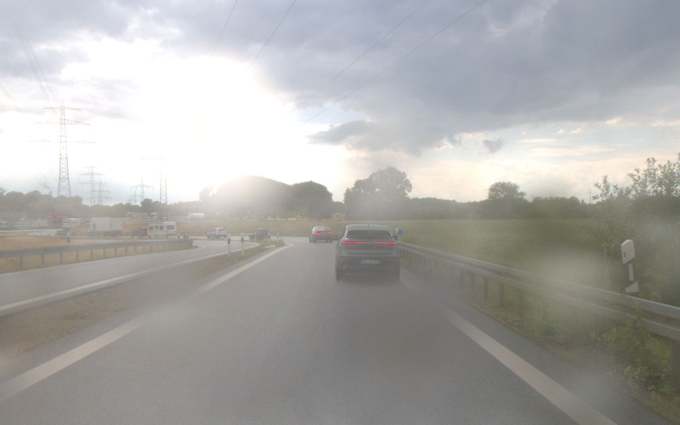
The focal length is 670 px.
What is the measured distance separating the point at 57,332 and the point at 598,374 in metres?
7.25

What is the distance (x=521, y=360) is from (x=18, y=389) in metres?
5.21

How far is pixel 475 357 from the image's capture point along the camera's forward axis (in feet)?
25.3

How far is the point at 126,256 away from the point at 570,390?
33555 mm

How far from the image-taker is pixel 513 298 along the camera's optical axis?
1307 centimetres

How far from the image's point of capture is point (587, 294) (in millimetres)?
7441

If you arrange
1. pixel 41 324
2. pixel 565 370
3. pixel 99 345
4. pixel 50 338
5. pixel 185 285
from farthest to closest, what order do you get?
pixel 185 285 > pixel 41 324 > pixel 50 338 > pixel 99 345 > pixel 565 370

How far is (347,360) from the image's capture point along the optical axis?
7584 mm

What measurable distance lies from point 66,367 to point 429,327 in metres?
5.18

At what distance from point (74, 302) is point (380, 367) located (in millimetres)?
8317

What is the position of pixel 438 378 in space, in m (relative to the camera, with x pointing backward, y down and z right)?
(-6.70, 1.59, 0.98)

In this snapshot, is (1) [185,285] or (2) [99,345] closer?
(2) [99,345]

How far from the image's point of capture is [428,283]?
56.8 feet

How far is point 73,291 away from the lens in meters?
15.3

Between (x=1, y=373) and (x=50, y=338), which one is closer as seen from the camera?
(x=1, y=373)

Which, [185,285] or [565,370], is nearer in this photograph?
[565,370]

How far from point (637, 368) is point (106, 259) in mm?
30536

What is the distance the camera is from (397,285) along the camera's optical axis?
56.6ft

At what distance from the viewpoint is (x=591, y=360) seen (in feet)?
24.5

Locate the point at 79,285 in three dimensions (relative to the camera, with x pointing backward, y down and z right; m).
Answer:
(-16.17, 1.67, -6.26)

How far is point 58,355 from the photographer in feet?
24.7

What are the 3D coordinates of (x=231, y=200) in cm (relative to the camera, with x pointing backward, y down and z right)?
(-3244, -57, -524)

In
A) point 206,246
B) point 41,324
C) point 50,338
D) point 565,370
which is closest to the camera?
point 565,370
